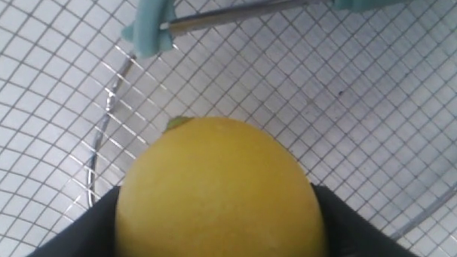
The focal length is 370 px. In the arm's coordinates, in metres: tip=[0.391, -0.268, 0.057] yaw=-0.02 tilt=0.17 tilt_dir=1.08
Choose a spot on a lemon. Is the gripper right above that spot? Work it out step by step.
Lemon: pixel (219, 213)
Going straight down, the gripper lands at: (220, 212)
Gap right in the image ≈ -0.003 m
Gap up in the image ≈ 0.018 m
Image right, in the arm's axes = (cos(yaw), sin(yaw)) = (cos(-0.02), sin(-0.02)) = (1.000, -0.020)
Image up, in the arm's axes = (-sin(yaw), cos(yaw)) = (0.020, 1.000)
Move = gap right × image right + gap up × image up = -0.003 × (1.000, -0.020) + 0.018 × (0.020, 1.000) = (-0.003, 0.018) m
New position = tip + move = (0.391, -0.268) + (-0.003, 0.018) = (0.388, -0.250) m
Length of the move = √((-0.003)² + 0.018²) = 0.018 m
Lined up (within 0.02 m)? 0.018 < 0.02, so yes
